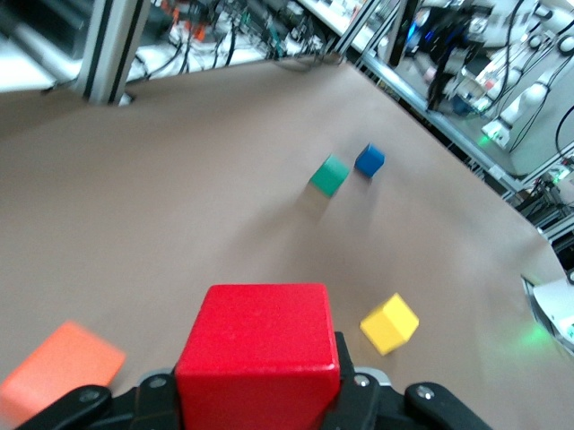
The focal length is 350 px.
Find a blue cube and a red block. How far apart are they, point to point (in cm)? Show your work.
Blue cube: pixel (369, 160), depth ≈ 81.8 cm
Red block: pixel (259, 345), depth ≈ 10.9 cm
Offset in the image plane ≈ 26.4 cm
Depth offset = 81.8 − 10.9 = 70.9 cm
Total distance = √(offset in the image plane² + depth offset²) = √(26.4² + 70.9²) = 75.7 cm
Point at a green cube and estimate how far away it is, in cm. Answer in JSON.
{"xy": [330, 175], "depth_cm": 64.6}
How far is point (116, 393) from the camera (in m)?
0.273
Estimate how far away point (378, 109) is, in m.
1.300
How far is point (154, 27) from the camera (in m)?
0.631
